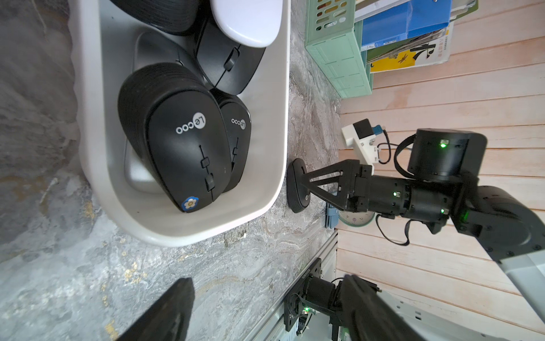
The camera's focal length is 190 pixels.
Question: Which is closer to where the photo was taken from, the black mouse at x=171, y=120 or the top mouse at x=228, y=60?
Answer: Should be the black mouse.

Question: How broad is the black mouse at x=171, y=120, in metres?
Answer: About 0.056 metres, judging by the image.

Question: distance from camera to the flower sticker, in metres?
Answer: It's 0.141 metres away.

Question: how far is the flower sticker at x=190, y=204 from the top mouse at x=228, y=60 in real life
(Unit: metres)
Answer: I get 0.111 metres.

